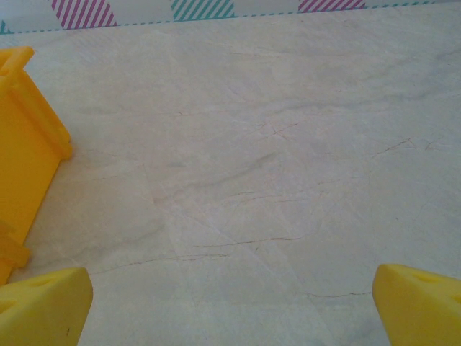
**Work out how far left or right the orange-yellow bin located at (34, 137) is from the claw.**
left by 137 mm

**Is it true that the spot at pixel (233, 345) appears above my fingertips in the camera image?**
no

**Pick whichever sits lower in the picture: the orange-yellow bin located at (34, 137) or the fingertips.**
the fingertips

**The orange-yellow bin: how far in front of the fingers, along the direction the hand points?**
approximately 118 mm

